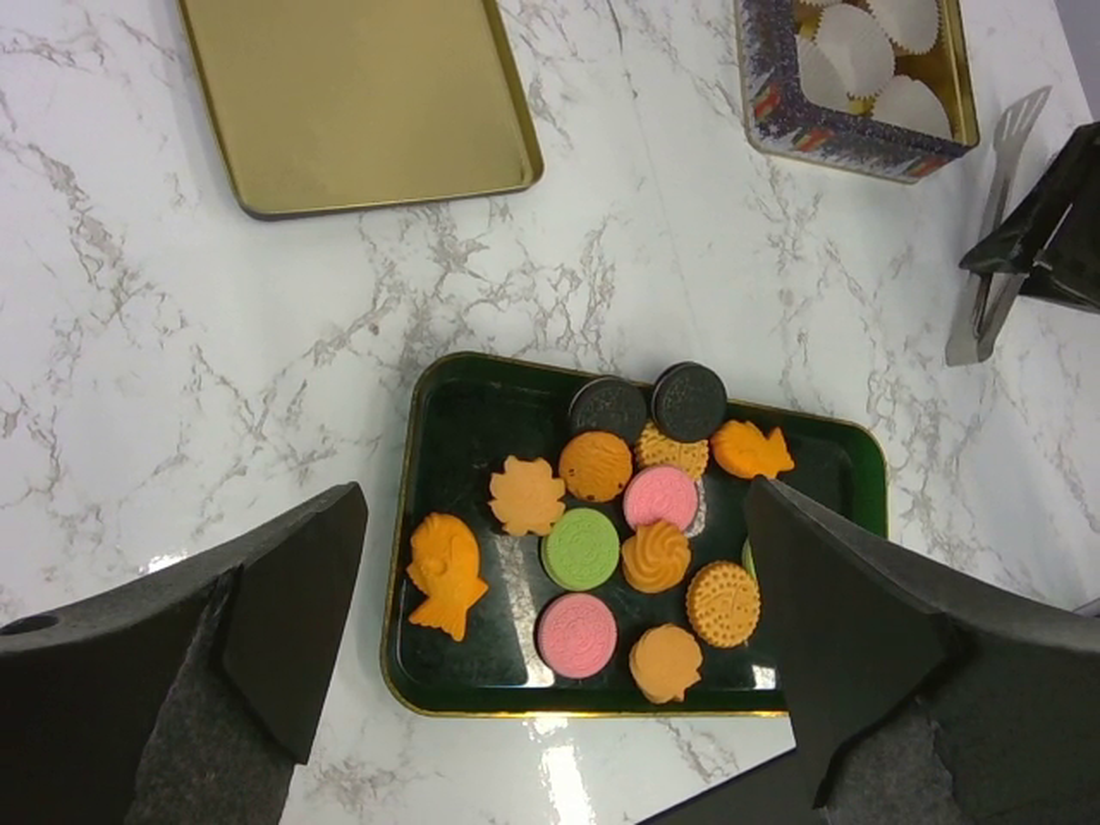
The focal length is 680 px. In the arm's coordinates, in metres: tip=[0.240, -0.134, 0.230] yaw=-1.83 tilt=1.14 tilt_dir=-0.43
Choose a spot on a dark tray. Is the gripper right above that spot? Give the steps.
Dark tray: pixel (483, 408)
Spot straight below the gripper: (415, 541)
Gap right in the image ≈ 0.036 m
Gap up in the image ≈ 0.074 m
Image right, in the arm's axes = (cos(yaw), sin(yaw)) = (cos(-1.83), sin(-1.83)) = (-0.256, -0.967)
Image up, in the arm's axes = (-sin(yaw), cos(yaw)) = (0.967, -0.256)
Move = gap right × image right + gap up × image up = 0.036 × (-0.256, -0.967) + 0.074 × (0.967, -0.256) = (0.062, -0.054) m
Target = tip + move = (0.240, -0.134) + (0.062, -0.054) = (0.302, -0.188) m
Distance to move = √(0.062² + (-0.054)²) = 0.082 m
Lined up (within 0.02 m)? 0.082 ≥ 0.02, so no
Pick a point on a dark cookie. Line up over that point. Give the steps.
Dark cookie: pixel (690, 394)
Spot straight below the gripper: (415, 541)
Gap right in the image ≈ 0.148 m
Gap up in the image ≈ 0.085 m
Image right, in the arm's axes = (cos(yaw), sin(yaw)) = (cos(-1.83), sin(-1.83)) = (-0.256, -0.967)
Image up, in the arm's axes = (-sin(yaw), cos(yaw)) = (0.967, -0.256)
Move = gap right × image right + gap up × image up = 0.148 × (-0.256, -0.967) + 0.085 × (0.967, -0.256) = (0.044, -0.165) m
Target = tip + move = (0.240, -0.134) + (0.044, -0.165) = (0.284, -0.299) m
Distance to move = √(0.044² + (-0.165)²) = 0.171 m
Lined up already (within 0.02 m)? 0.171 ≥ 0.02, so no
